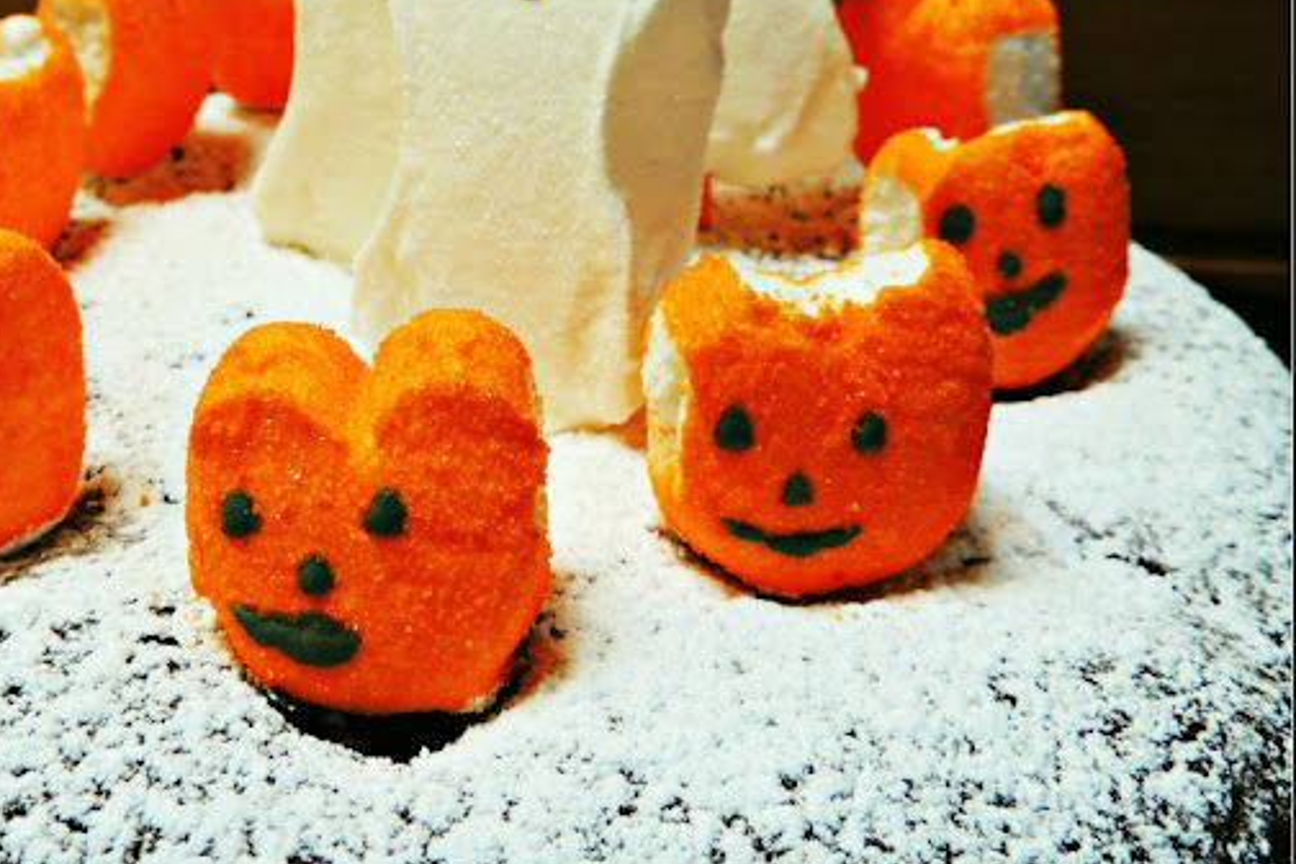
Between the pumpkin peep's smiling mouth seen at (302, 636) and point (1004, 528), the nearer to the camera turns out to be the pumpkin peep's smiling mouth seen at (302, 636).
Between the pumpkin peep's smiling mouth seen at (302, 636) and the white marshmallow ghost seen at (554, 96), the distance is 7.3 cm.
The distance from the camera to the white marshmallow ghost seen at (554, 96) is 21.0 cm.
